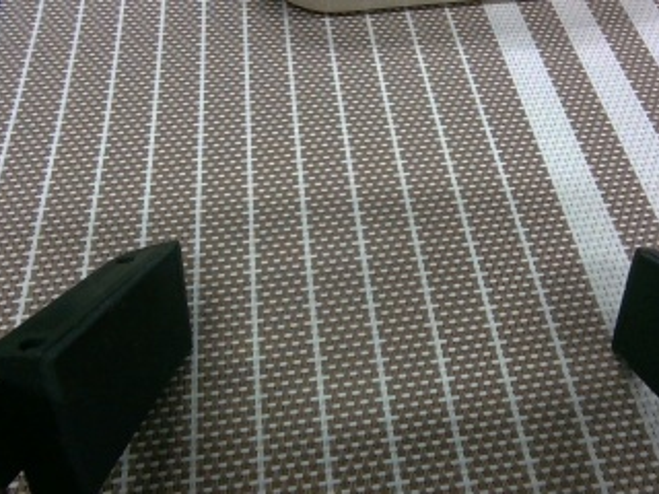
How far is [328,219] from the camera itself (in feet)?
0.359

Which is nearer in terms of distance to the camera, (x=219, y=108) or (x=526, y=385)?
(x=526, y=385)

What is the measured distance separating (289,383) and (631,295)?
0.224 ft

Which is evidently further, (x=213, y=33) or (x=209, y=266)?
(x=213, y=33)

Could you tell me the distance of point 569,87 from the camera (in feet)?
0.406

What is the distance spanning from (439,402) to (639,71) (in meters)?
0.115

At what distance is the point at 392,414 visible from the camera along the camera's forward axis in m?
0.089

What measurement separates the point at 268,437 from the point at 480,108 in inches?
3.91

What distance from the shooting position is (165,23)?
0.468 feet

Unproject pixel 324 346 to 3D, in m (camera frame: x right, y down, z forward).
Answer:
(-0.001, 0.021, 0.096)

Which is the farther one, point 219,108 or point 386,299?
point 219,108

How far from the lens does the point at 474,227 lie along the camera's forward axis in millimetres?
106

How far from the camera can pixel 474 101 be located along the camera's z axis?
0.404 ft

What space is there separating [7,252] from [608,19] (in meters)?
0.182

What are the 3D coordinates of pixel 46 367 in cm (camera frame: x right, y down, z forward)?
(-3.4, 1.5, 5.7)

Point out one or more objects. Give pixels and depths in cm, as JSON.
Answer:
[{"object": "striped placemat", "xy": [367, 206], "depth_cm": 11.0}]

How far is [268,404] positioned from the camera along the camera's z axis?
0.092 meters

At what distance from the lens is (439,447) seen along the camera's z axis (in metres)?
0.086
